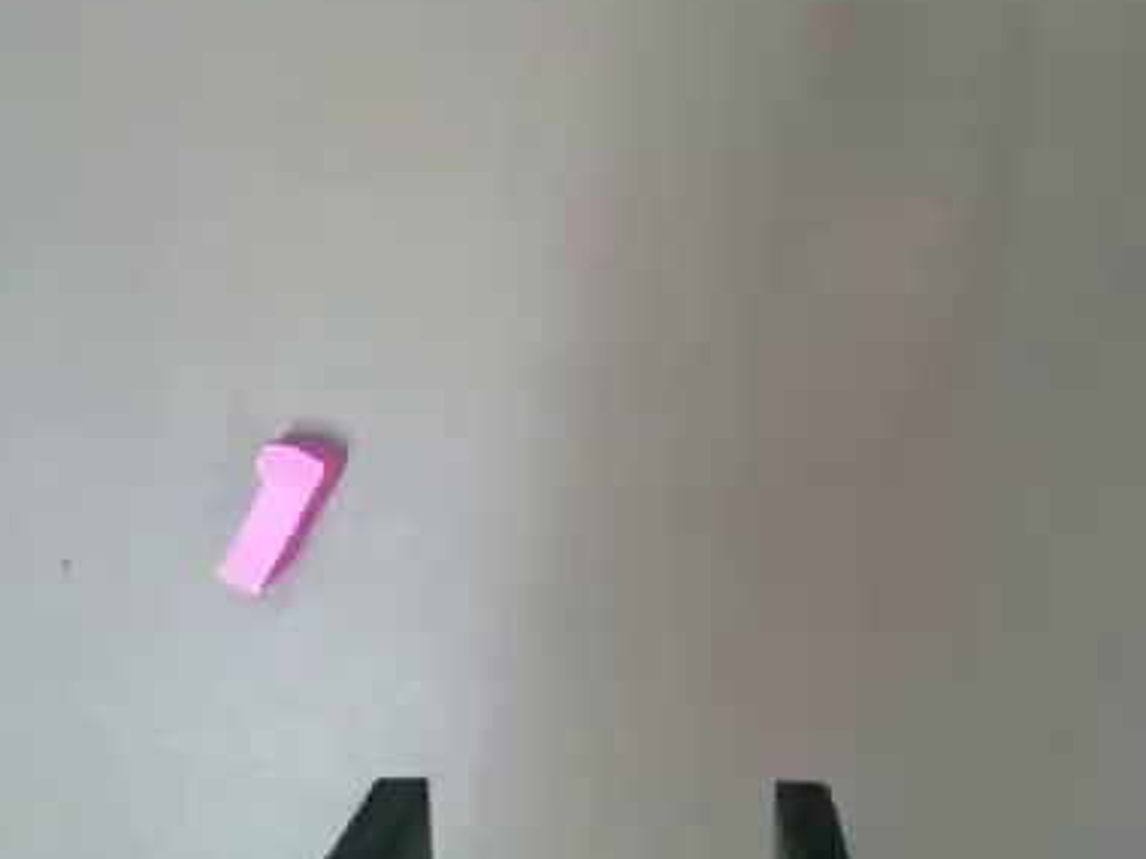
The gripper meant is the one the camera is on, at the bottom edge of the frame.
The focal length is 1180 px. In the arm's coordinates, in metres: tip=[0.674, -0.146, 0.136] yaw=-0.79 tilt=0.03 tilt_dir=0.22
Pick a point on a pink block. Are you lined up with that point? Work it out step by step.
Pink block: at (294, 467)
Going straight down, the gripper lands at: (635, 605)
Error right in the image: about -0.079 m
Error up in the image: about 0.036 m
Image right, in the arm's axes = (cos(yaw), sin(yaw)) = (cos(-0.79), sin(-0.79)) = (0.704, -0.710)
Image up, in the arm's axes = (-sin(yaw), cos(yaw)) = (0.710, 0.704)
Move = error right * image right + error up * image up = -0.079 * (0.704, -0.710) + 0.036 * (0.710, 0.704) = (-0.030, 0.081) m
Goal = tip + move = (0.674, -0.146) + (-0.030, 0.081) = (0.644, -0.065) m
Distance to move = sqrt((-0.030)^2 + 0.081^2) = 0.086 m
Lined up (within 0.02 m)? 0.086 >= 0.02, so no
